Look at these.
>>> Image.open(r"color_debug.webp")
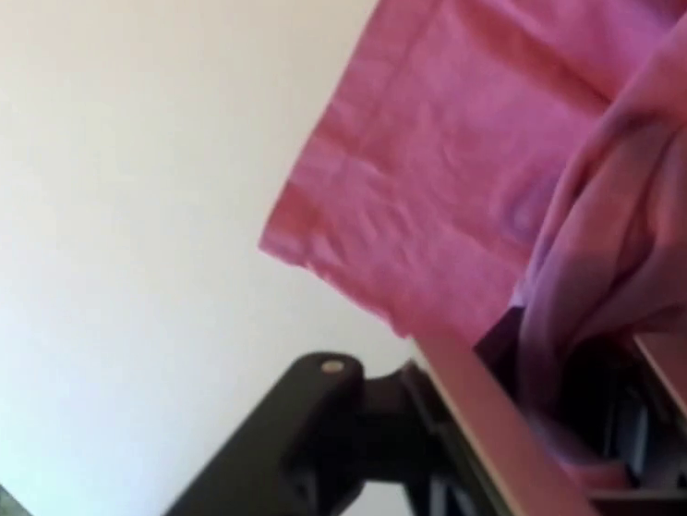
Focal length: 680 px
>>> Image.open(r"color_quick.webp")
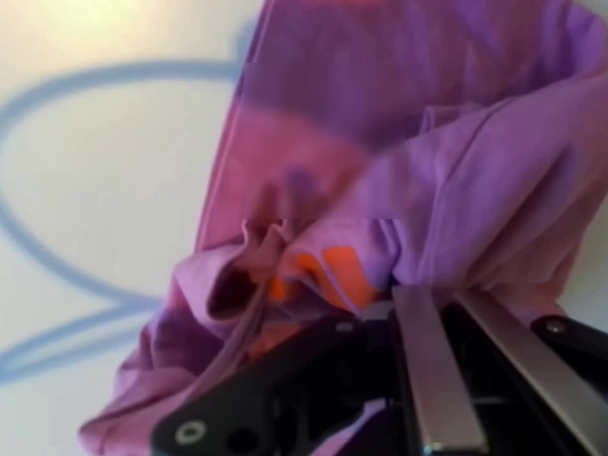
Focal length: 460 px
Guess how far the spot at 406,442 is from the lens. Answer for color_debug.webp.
122 mm from the camera.

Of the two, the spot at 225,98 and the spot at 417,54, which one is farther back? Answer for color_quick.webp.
The spot at 225,98 is the farther one.

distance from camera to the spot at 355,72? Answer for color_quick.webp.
The camera is 163 mm from the spot at 355,72.

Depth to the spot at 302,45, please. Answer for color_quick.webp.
I'd say 164 mm.

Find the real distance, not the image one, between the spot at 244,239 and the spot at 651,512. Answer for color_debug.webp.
It's about 259 mm.

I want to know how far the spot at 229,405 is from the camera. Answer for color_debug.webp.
Around 414 mm.

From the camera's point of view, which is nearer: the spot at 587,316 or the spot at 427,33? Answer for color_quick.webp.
The spot at 427,33 is nearer the lens.

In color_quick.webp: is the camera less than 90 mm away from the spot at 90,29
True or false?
False

